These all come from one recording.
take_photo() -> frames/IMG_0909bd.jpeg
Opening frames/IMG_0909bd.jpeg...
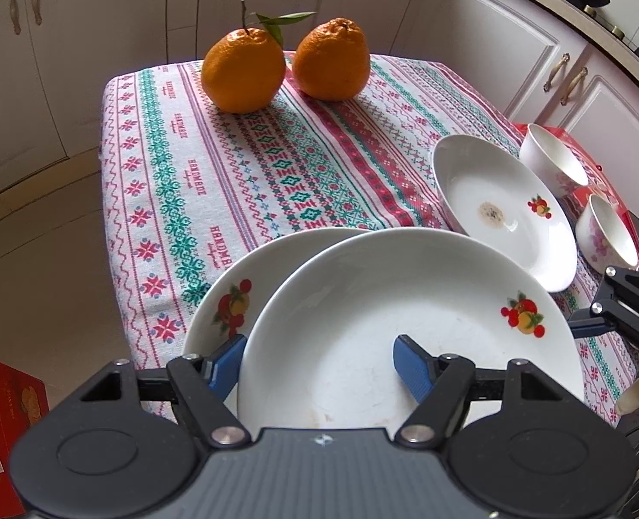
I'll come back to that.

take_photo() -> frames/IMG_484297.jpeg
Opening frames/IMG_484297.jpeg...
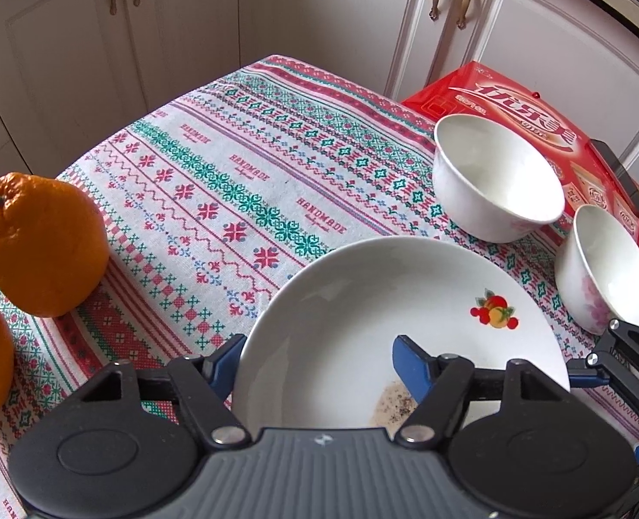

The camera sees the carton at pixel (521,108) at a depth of thirty-nine centimetres.
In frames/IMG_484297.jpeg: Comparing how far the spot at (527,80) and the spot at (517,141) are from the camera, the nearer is the spot at (517,141).
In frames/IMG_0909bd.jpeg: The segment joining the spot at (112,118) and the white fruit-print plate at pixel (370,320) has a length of twenty-nine centimetres.
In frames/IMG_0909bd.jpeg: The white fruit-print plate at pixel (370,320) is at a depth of sixteen centimetres.
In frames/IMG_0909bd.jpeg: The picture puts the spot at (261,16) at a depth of twenty-two centimetres.
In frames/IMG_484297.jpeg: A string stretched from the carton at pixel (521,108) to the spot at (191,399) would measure fifty-four centimetres.
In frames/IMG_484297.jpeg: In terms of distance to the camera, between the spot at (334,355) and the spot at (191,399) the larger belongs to the spot at (334,355).
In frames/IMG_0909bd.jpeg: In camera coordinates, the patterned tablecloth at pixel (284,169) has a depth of twenty-five centimetres.
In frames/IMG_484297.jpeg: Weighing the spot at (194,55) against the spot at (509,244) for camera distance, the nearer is the spot at (509,244).
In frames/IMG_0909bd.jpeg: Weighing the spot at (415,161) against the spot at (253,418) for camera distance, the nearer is the spot at (253,418).
